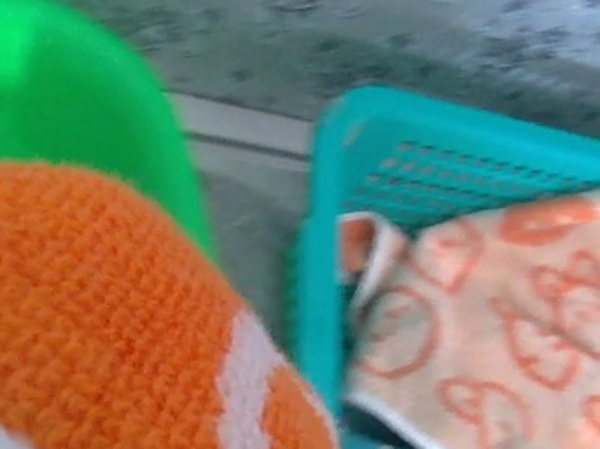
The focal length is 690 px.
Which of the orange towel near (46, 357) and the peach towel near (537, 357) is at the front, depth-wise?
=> The orange towel
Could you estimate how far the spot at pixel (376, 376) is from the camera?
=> Roughly 325 millimeters
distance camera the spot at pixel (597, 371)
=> Roughly 359 millimeters
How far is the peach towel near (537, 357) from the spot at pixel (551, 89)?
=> Roughly 145 millimeters
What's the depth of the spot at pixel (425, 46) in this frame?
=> Roughly 344 millimeters
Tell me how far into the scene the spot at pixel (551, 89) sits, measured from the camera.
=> Roughly 384 millimeters
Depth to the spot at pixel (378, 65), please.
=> Roughly 362 millimeters
